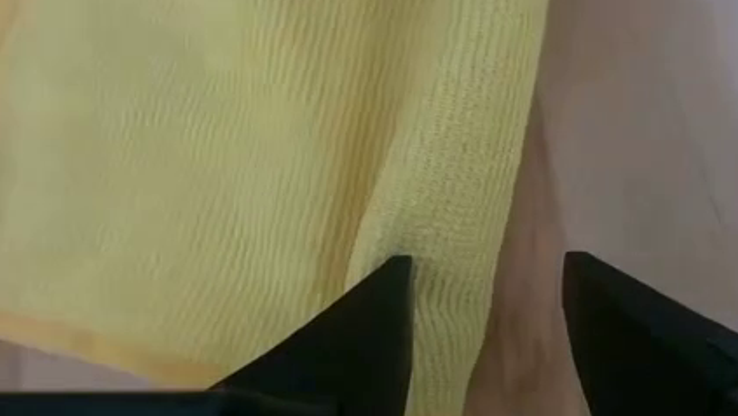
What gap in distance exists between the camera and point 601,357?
0.275 feet

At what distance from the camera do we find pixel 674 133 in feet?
0.40

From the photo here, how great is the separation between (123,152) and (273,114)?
0.130 ft

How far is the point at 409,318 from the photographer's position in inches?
3.66

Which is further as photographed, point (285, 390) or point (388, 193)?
point (388, 193)

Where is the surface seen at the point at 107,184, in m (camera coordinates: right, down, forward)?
(-0.063, -0.006, 0.144)

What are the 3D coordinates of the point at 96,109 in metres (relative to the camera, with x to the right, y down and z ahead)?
(-0.067, -0.025, 0.148)

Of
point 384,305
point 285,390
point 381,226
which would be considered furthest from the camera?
point 381,226

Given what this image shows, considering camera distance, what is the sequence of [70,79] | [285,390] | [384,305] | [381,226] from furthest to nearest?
[70,79]
[381,226]
[384,305]
[285,390]

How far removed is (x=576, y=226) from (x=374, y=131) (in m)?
0.05

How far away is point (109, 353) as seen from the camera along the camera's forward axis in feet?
0.46

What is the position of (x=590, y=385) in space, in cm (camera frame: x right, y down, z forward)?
(3.6, 2.9, 8.9)

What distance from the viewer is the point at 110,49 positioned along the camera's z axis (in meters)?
0.15

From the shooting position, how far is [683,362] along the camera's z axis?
0.201 feet

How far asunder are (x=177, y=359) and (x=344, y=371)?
83 mm

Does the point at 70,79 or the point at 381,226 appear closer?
the point at 381,226

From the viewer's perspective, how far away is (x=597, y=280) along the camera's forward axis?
88 mm

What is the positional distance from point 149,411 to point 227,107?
109 mm

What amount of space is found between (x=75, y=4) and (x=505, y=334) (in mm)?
137

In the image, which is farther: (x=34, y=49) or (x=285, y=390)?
(x=34, y=49)

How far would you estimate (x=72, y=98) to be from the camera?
150 mm

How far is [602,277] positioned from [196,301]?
90mm

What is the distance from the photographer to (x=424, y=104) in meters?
0.11
